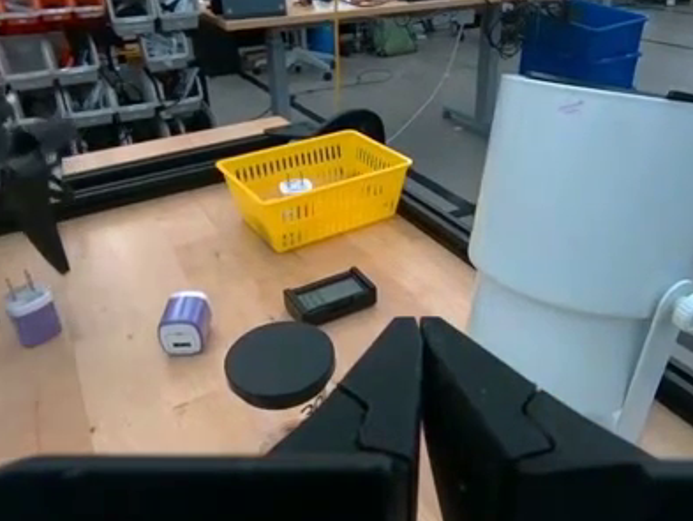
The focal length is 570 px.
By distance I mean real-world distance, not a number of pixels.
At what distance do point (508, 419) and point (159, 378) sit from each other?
348mm

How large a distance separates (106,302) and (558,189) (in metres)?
0.359

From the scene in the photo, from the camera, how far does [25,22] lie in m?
1.825

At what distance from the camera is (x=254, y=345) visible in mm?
254

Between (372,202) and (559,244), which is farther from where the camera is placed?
(372,202)

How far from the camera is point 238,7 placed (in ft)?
6.517

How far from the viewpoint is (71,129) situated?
0.412m

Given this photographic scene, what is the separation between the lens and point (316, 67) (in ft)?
12.298

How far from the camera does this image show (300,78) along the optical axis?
3.724 metres

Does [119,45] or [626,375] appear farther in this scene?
[119,45]

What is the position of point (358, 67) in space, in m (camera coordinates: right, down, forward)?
(0.089, -1.373, 4.036)

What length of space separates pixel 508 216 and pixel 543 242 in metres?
0.020

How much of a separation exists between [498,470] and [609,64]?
309.7 centimetres

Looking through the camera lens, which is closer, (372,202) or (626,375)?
(626,375)

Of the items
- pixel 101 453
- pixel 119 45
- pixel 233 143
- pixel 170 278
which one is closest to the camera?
pixel 101 453

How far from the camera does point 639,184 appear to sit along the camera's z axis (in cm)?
22.6

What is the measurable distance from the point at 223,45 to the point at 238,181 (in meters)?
3.270

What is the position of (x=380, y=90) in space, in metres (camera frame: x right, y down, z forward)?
(0.211, -1.061, 3.547)

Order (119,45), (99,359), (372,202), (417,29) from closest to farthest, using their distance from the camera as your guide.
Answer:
(99,359), (372,202), (119,45), (417,29)

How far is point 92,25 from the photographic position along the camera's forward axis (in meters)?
1.931

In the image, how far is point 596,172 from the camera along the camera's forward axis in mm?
228

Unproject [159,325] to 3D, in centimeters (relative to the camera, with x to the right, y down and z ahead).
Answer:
(-12.6, 4.4, 39.0)

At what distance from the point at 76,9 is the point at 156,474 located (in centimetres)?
220.7
